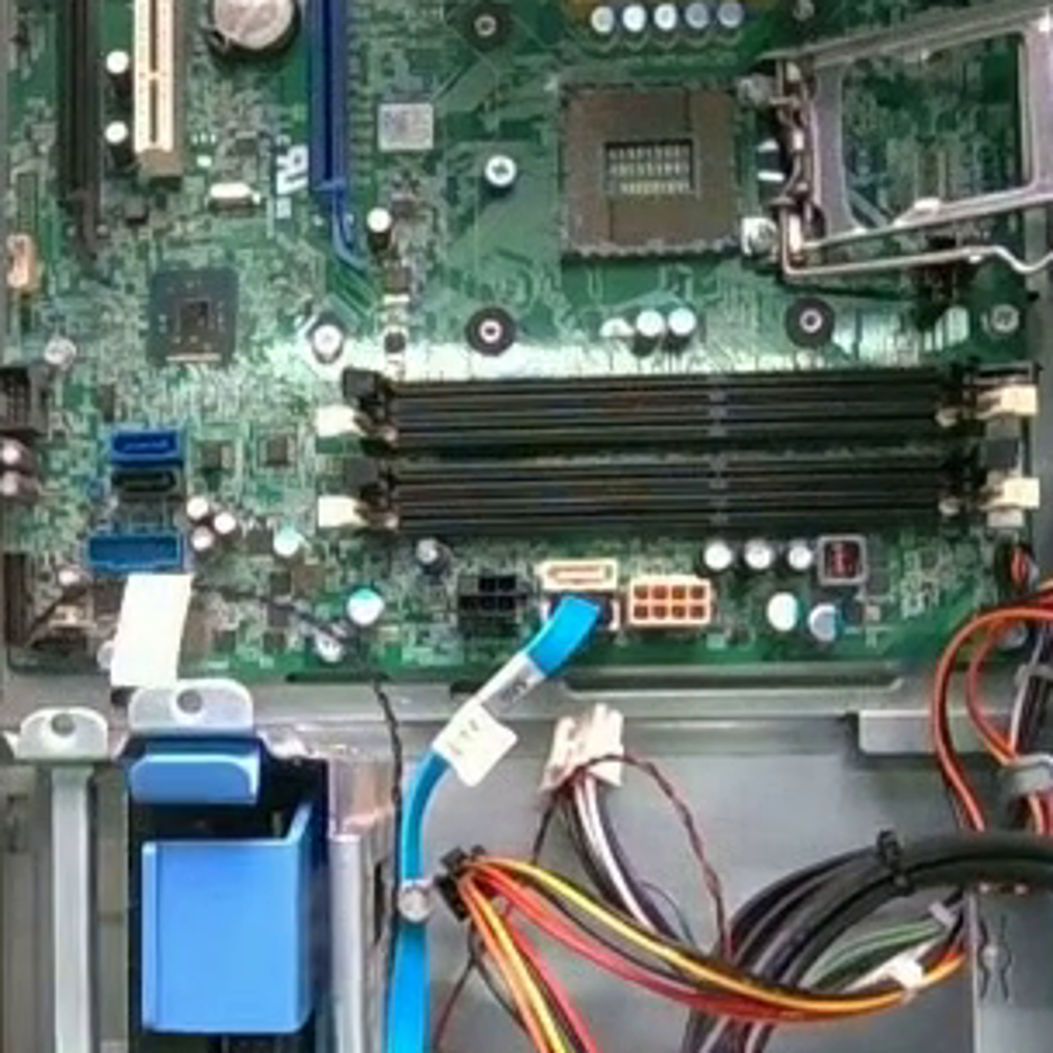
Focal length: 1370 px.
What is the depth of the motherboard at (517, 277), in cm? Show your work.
Physical size ≈ 24.1 cm
Opposite edges: (5, 277), (1027, 277)
Size in the image = 1027 - 5 = 1022 px
Distance = focal length · physical size / size in the image = 1370 · 24.1 / 1022 = 32.3 cm
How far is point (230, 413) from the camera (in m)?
0.33
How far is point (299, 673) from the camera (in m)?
0.34
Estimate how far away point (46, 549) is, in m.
0.33
